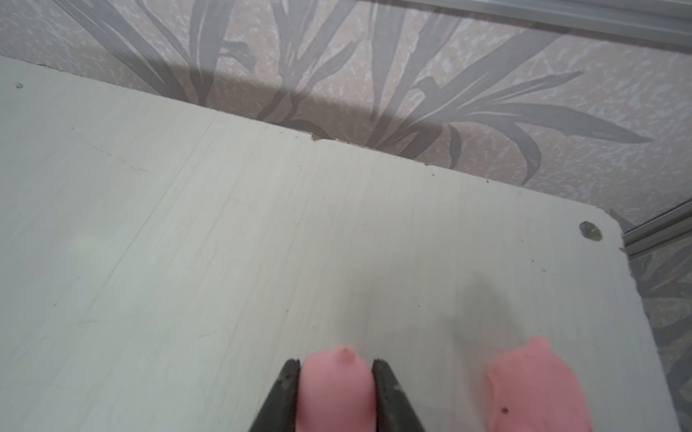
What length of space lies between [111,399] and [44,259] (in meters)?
0.078

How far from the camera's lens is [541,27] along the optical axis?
0.295m

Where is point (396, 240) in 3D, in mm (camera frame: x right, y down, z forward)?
(27, 13, 153)

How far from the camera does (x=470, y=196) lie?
0.173 meters

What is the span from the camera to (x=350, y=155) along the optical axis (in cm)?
18.0

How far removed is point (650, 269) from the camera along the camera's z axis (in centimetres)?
51.1

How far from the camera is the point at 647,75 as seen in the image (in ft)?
1.053

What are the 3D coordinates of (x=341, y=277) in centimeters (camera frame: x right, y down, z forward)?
(-0.3, 3.0, 14.0)

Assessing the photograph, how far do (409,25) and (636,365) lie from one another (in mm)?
325

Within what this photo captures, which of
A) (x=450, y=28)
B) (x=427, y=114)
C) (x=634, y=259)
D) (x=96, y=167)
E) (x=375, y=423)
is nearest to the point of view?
(x=375, y=423)

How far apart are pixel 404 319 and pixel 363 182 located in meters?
0.078

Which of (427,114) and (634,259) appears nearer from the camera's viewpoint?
(427,114)

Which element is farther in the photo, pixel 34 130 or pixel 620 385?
pixel 34 130

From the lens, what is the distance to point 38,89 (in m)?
0.181

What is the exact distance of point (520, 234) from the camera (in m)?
0.164

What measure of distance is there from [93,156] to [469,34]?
1.186 ft

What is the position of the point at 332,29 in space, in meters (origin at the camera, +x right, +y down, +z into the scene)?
(-0.017, -0.206, 0.323)

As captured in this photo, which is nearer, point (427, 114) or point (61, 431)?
point (61, 431)

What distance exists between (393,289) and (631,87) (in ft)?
1.314

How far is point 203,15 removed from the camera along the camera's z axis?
32.8 cm

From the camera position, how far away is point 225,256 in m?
0.138

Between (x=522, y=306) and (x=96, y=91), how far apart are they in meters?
0.298

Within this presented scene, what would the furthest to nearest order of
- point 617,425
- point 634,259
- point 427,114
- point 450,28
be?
point 634,259 → point 427,114 → point 450,28 → point 617,425
